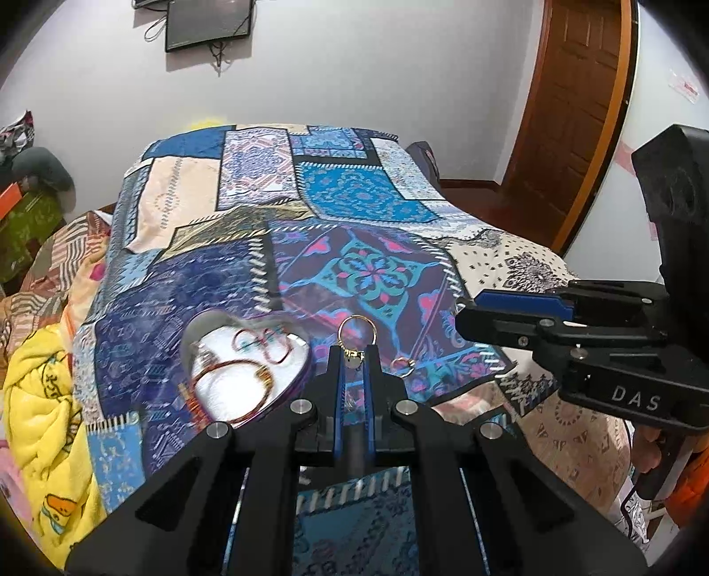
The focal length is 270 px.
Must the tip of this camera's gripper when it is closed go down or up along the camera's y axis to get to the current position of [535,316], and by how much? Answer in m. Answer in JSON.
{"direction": "up", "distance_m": 0.022}

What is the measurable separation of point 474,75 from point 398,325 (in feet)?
6.154

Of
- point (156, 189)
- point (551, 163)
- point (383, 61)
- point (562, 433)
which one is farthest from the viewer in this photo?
point (551, 163)

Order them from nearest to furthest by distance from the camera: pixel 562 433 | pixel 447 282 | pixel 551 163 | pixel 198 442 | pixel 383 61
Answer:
pixel 198 442
pixel 562 433
pixel 447 282
pixel 383 61
pixel 551 163

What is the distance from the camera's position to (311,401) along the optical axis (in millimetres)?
79

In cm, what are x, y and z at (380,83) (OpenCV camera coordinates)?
(13.2, -109.7, 117.5)

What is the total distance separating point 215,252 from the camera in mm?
259

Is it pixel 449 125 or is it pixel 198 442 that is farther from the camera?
pixel 449 125

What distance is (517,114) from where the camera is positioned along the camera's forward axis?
1513 mm

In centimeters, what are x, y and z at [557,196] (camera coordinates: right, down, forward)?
(139.2, -61.6, 143.2)

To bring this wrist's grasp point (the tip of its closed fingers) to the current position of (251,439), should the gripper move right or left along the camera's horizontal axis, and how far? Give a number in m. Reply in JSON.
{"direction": "left", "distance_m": 0.029}

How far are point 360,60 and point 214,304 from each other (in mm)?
1440

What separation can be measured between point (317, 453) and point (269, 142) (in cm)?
69.8

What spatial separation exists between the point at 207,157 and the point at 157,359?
0.524 meters

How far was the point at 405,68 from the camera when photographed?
1.134 meters

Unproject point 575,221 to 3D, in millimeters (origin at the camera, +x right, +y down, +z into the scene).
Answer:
(971, -286, 888)

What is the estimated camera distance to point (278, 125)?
0.655 metres

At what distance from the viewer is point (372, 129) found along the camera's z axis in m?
1.377

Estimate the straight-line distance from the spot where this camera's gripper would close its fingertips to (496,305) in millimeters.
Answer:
81

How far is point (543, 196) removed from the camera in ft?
5.100

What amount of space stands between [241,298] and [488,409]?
0.798ft

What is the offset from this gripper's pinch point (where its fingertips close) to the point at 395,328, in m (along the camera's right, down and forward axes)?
(0.036, 0.005, 0.117)

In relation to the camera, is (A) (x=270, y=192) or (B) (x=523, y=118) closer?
(A) (x=270, y=192)

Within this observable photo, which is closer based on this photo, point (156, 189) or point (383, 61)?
point (156, 189)

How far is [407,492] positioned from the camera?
143 mm

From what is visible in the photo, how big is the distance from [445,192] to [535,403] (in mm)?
1860

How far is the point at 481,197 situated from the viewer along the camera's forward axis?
1885 millimetres
